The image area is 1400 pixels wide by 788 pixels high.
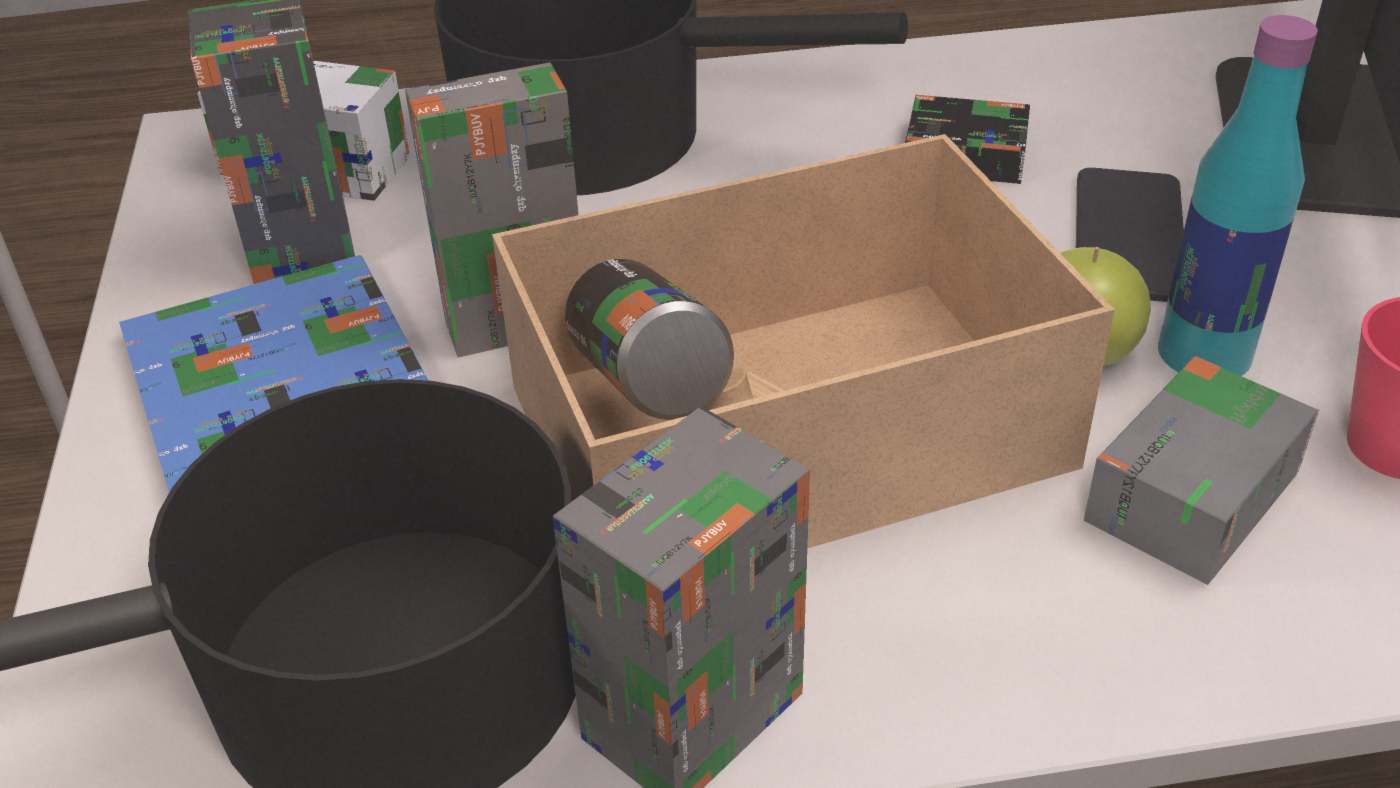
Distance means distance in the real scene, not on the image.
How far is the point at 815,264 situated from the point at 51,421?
1591 mm

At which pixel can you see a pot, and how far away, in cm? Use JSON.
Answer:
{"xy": [357, 584], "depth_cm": 81.7}

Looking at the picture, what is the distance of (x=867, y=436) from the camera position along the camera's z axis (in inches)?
31.26

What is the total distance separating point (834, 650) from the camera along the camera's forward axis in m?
0.779

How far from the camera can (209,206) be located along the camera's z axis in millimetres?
1120

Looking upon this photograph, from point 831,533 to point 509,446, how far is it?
0.631 ft

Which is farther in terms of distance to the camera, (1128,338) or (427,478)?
(1128,338)

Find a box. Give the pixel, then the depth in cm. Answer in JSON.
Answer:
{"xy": [976, 131], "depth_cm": 112.0}

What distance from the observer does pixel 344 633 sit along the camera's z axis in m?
0.791

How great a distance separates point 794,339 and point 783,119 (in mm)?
291

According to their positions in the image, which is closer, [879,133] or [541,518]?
[541,518]

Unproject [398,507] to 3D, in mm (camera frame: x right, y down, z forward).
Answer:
(-171, 65, 833)

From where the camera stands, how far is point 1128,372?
0.945 m

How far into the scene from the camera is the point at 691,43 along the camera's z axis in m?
1.087

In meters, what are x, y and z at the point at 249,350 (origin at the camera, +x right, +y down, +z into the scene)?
(-0.296, -0.029, 0.961)

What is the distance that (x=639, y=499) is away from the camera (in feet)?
2.098

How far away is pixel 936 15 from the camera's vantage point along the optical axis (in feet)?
10.121

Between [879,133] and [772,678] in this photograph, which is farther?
[879,133]

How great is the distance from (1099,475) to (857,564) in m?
0.144
